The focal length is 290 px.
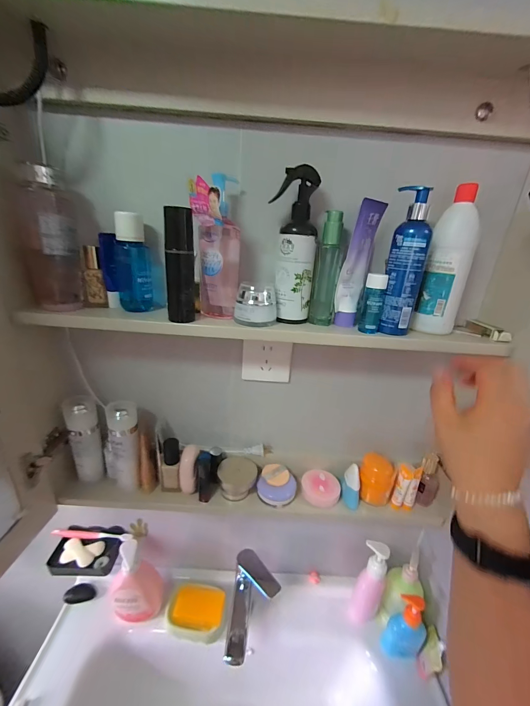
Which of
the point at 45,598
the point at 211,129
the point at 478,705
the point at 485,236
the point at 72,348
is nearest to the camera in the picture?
the point at 478,705

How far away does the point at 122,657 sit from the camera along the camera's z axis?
22.94 inches

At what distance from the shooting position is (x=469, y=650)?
256 millimetres

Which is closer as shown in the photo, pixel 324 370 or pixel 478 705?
pixel 478 705

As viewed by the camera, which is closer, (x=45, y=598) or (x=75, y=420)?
(x=75, y=420)

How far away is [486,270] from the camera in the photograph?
459 mm

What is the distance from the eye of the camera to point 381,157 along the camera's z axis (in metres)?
0.46

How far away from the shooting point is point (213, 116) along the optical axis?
38.5cm

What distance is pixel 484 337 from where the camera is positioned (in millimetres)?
437

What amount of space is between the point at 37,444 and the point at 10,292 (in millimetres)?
241

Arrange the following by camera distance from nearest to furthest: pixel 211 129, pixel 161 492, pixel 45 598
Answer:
pixel 211 129, pixel 161 492, pixel 45 598

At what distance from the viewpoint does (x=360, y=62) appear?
22.23 inches

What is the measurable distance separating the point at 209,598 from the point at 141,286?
0.71 meters

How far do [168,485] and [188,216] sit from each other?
46.4 cm

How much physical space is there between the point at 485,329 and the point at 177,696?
0.93m

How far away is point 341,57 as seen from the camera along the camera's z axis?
557 mm

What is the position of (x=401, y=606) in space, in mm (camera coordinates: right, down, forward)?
(289, 538, 606)

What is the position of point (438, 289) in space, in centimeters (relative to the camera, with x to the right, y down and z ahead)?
(24.8, -9.1, 41.0)

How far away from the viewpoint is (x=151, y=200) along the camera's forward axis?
405 mm

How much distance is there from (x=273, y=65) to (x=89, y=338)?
0.62 metres

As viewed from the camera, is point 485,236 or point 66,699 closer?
point 485,236

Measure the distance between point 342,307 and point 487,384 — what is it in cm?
20.9

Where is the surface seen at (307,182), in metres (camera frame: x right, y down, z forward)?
(0.057, -0.230, 0.387)
